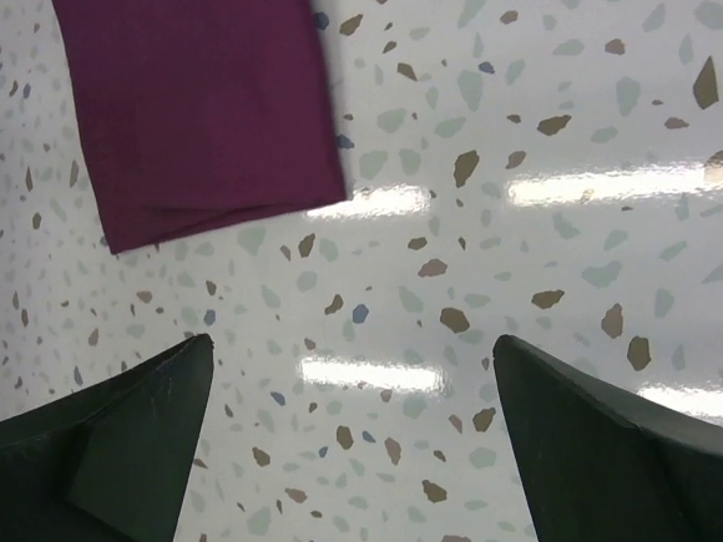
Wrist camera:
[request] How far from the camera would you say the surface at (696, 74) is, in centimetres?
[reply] About 27.0 cm from the camera.
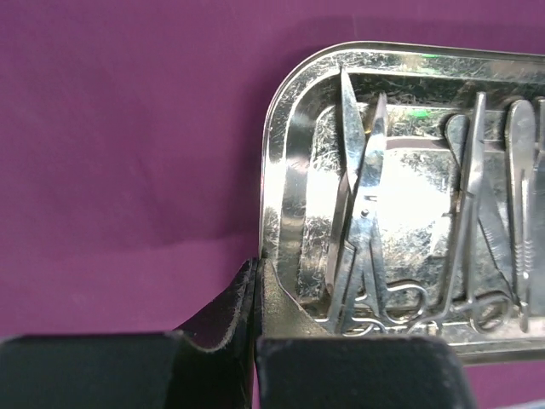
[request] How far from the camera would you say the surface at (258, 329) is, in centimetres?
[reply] About 7.5 cm from the camera.
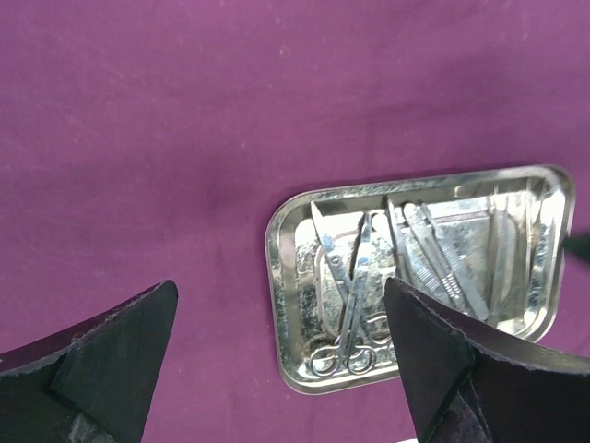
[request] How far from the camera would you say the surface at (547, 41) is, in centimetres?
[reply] About 25.3 cm from the camera.
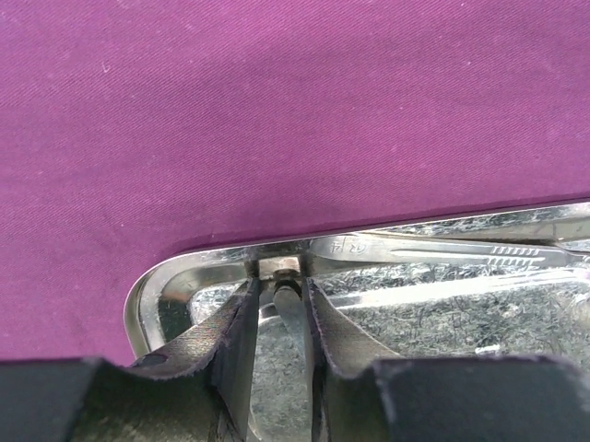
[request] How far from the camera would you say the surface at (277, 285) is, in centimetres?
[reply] About 14.8 cm from the camera.
